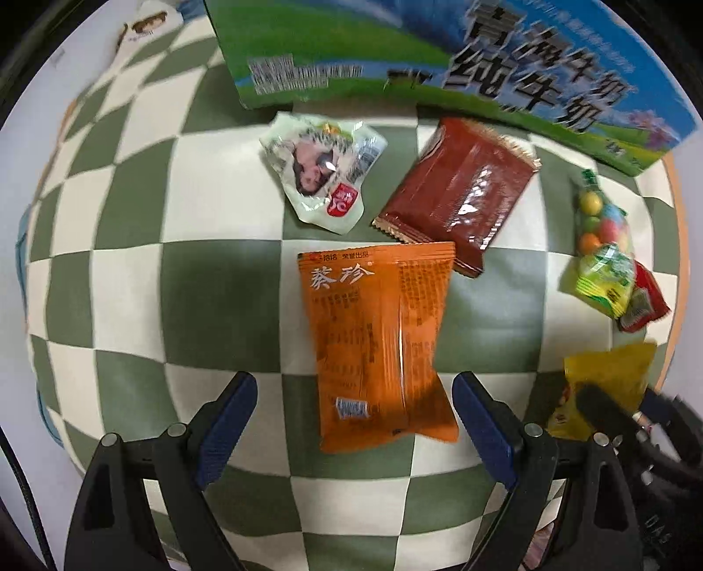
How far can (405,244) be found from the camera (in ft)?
0.424

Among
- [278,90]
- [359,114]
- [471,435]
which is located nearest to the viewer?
[471,435]

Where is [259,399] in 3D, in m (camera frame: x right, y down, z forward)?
(-0.052, 0.056, 0.136)

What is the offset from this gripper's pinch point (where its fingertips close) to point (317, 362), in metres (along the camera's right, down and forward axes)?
(-0.018, -0.001, 0.006)

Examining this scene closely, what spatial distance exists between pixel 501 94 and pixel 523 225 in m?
0.078

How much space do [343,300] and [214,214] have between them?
89 millimetres

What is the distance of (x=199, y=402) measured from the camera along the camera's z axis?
137 mm

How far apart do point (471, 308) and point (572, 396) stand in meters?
0.097

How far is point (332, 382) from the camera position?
5.21 inches

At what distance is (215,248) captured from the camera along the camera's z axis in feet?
0.442

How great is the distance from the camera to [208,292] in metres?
0.134

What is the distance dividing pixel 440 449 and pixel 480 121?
0.201 metres

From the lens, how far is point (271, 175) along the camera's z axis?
137 millimetres

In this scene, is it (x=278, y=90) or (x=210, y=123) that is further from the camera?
(x=210, y=123)

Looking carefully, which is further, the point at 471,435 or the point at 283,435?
the point at 283,435

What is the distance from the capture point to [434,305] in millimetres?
127

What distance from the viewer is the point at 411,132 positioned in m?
0.128

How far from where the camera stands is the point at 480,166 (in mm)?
124

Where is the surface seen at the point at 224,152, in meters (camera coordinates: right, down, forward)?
(-0.078, -0.088, 0.134)

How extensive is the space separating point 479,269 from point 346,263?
69 mm

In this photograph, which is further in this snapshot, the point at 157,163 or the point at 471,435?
the point at 157,163

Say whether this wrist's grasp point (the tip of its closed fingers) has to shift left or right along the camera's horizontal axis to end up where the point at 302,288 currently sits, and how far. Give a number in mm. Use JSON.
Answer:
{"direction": "left", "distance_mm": 26}

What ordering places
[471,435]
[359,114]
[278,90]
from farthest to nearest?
[359,114], [278,90], [471,435]

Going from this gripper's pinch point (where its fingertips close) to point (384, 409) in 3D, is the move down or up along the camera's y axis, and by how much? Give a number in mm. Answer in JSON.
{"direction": "down", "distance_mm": 22}

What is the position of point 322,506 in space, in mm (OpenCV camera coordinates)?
(-20, 138, 138)

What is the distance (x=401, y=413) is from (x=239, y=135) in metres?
0.185

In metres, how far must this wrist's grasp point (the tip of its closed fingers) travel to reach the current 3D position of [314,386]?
0.025
